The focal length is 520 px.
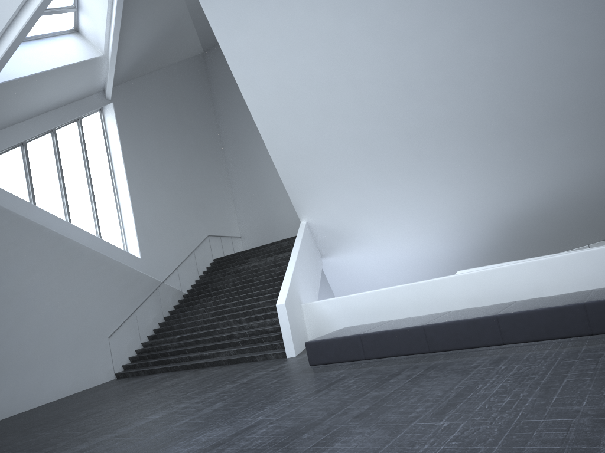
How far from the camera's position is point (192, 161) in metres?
23.8

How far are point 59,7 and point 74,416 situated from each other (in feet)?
34.7

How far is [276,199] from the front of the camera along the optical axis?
25389mm

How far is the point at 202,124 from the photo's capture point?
25682mm

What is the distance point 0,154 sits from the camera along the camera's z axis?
14.6 metres

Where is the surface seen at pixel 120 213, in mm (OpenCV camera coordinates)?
(-6551, -458, 18891)

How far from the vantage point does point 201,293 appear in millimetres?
19924

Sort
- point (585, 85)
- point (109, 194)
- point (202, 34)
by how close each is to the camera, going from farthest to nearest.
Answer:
point (202, 34), point (109, 194), point (585, 85)

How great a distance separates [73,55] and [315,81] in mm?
7431

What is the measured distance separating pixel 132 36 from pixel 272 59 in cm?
691

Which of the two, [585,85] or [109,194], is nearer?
[585,85]

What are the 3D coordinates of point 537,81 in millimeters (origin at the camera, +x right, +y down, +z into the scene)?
(4720, -2927, 10531)

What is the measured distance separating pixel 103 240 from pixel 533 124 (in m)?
13.0

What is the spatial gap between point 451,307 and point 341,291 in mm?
10027

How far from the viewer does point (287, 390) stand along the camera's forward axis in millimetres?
8278

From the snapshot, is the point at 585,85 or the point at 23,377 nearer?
the point at 585,85

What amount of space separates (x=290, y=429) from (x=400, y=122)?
8.73 metres

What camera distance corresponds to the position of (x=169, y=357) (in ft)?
50.4

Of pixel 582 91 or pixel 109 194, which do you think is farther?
pixel 109 194

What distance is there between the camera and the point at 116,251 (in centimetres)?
1738

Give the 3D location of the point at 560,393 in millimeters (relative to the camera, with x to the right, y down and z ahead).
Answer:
(2539, 1645, 5146)

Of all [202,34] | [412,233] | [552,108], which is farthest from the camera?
[202,34]

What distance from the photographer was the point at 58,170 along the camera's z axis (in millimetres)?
16582
